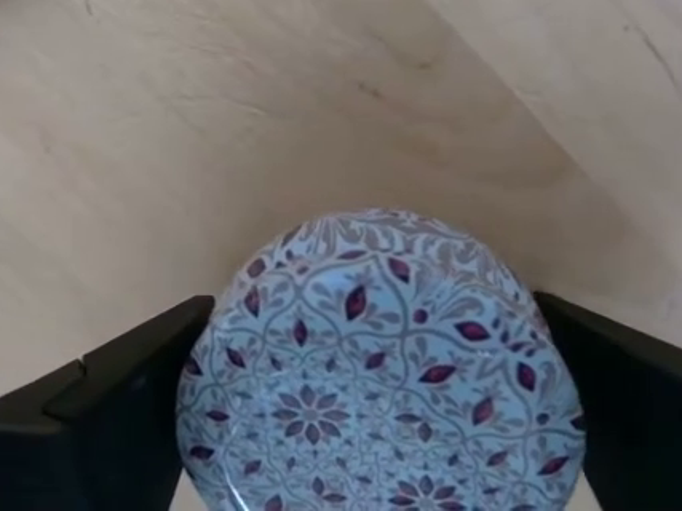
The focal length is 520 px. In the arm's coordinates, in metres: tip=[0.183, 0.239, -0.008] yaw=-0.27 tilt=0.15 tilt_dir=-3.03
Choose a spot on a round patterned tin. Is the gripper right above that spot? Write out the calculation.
Round patterned tin: at (380, 368)
Going straight down, the gripper lands at: (368, 315)
Gap right in the picture ≈ 0.003 m
Gap up in the picture ≈ 0.012 m (measured parallel to the ground, though from here the point appears below the landing spot)
Picture right, in the arm's axes = (cos(yaw), sin(yaw)) = (cos(-0.27), sin(-0.27)) = (0.964, -0.267)
Picture up, in the arm's axes = (-sin(yaw), cos(yaw)) = (0.267, 0.964)
Move = gap right × picture right + gap up × picture up = 0.003 × (0.964, -0.267) + 0.012 × (0.267, 0.964) = (0.006, 0.011) m
New position = tip + move = (0.183, 0.239) + (0.006, 0.011) = (0.189, 0.250) m
Length of the move = √(0.006² + 0.011²) = 0.013 m
Lined up (within 0.02 m)? 0.013 < 0.02, so yes
